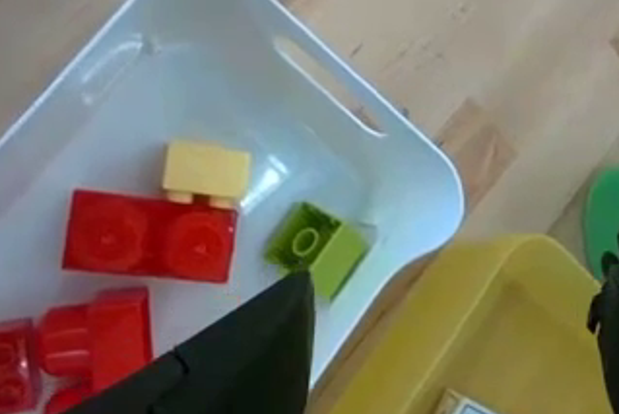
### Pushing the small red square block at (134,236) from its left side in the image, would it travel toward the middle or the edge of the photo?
The middle

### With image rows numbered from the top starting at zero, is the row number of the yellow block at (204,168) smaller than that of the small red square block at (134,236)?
Yes

